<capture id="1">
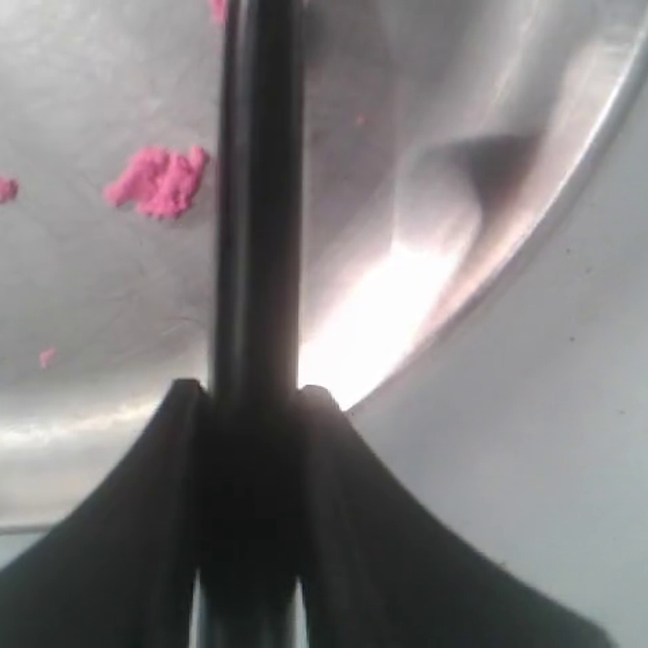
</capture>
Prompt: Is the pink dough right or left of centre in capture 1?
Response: Left

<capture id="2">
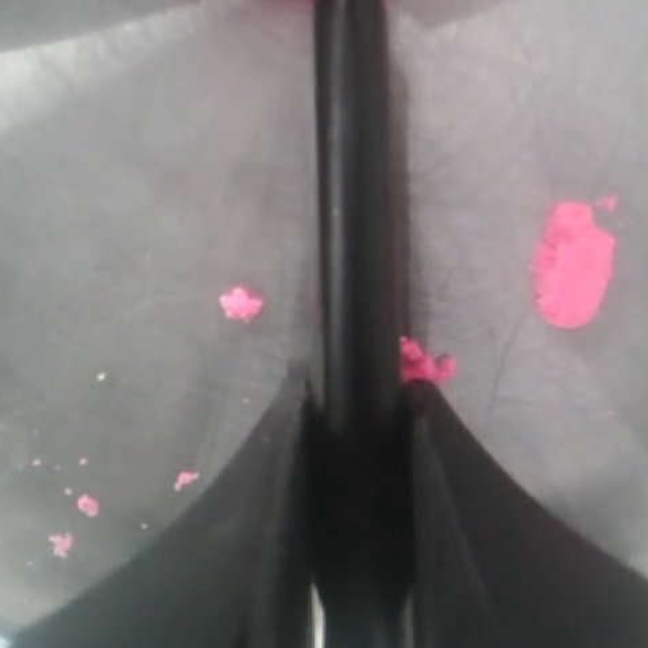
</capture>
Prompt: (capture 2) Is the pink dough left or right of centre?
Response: Right

